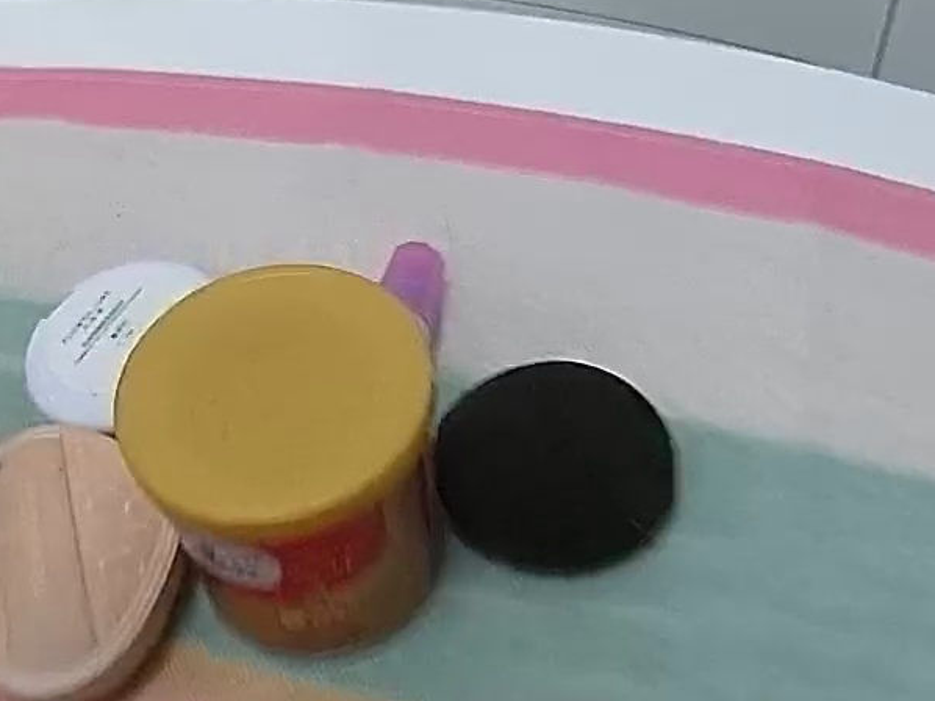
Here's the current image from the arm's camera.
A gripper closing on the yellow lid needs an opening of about 5.6 cm.
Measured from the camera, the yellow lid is 16.2 cm away.
